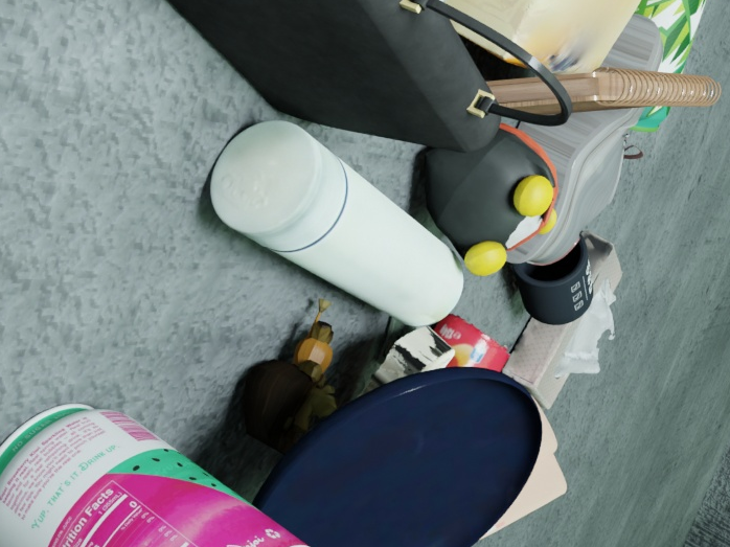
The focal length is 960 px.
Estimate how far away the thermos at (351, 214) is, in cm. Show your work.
Edge pixels: (221, 151), (462, 292)
Actual span across the line of sight ≈ 17.7 cm
Span in the image = √((462 − 221)² + (292 − 151)²) = 279 px
Distance = focal length × actual span / span in the image = 960 × 17.7 / 279 = 60.9 cm
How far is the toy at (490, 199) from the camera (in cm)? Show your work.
Edge pixels: (424, 190), (557, 190)
Actual span across the line of sight ≈ 9.9 cm
Span in the image = 557 − 424 = 133 px
Distance = focal length × actual span / span in the image = 960 × 9.9 / 133 = 71.5 cm
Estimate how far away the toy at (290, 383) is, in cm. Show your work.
Edge pixels: (323, 299), (281, 453)
Actual span across the line of sight ≈ 10.4 cm
Span in the image = √((323 − 281)² + (453 − 299)²) = 160 px
Distance = focal length × actual span / span in the image = 960 × 10.4 / 160 = 62.4 cm
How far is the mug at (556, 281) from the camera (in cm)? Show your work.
Edge pixels: (517, 290), (589, 262)
Actual span across the line of sight ≈ 7.5 cm
Span in the image = √((589 − 517)² + (290 − 262)²) = 77 px
Distance = focal length × actual span / span in the image = 960 × 7.5 / 77 = 93.5 cm
